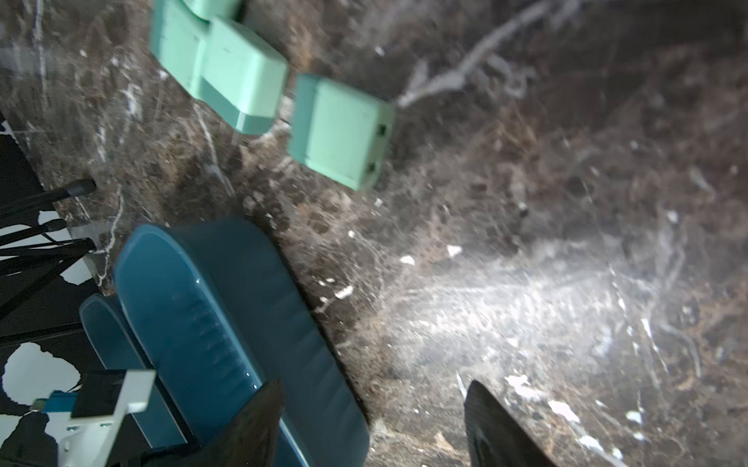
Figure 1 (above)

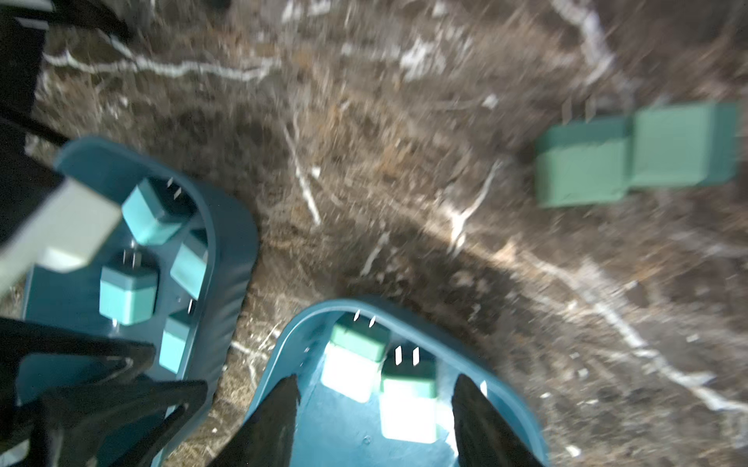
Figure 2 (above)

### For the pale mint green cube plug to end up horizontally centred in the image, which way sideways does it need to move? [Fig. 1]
right

